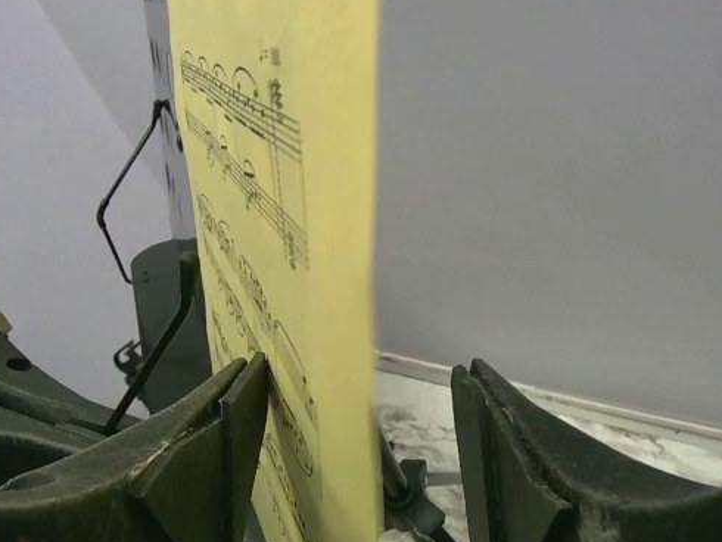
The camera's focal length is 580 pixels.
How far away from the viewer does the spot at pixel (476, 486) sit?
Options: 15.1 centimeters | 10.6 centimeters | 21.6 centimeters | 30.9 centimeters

10.6 centimeters

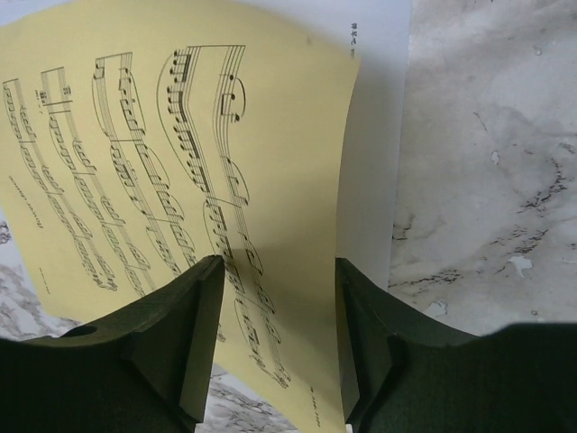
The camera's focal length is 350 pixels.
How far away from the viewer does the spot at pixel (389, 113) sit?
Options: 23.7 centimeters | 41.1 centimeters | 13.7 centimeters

13.7 centimeters

